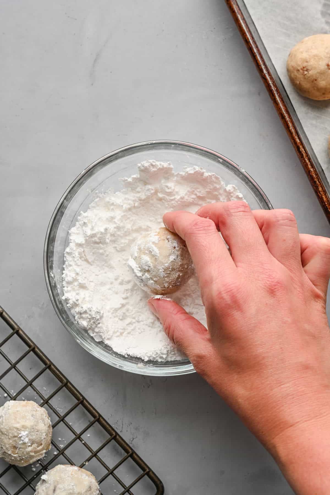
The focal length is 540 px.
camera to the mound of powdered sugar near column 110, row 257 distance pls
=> 35.1 cm
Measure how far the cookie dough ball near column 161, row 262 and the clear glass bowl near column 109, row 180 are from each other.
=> 7.7 cm
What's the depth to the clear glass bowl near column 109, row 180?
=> 36.2 cm
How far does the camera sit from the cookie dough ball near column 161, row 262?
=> 32.0 cm
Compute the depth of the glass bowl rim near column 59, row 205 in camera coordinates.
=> 34.9 cm
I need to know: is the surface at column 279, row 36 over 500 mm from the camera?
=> nope
